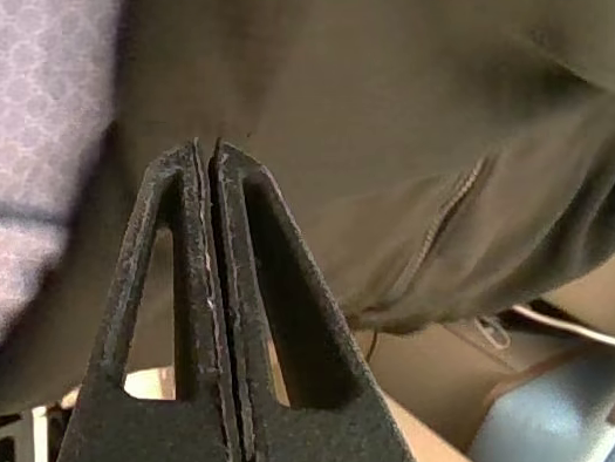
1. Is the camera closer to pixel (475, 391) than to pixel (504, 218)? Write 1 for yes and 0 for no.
0
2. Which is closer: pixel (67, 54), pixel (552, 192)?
Pixel (67, 54)
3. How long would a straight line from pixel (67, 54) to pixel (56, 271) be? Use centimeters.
7.0 centimetres
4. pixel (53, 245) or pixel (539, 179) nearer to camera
Pixel (53, 245)
